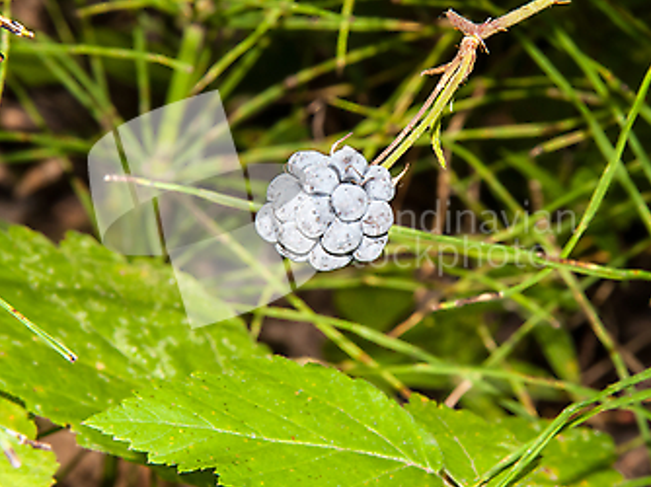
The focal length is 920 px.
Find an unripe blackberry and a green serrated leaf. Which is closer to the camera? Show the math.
Unripe blackberry: pixel (328, 209), depth ≈ 9.1 cm
Green serrated leaf: pixel (90, 324), depth ≈ 12.4 cm
Compare the depths: 9.1 < 12.4
Closer to the camera: unripe blackberry
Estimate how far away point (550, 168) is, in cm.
17.0
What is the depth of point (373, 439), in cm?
10.6
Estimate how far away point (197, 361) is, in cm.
12.4
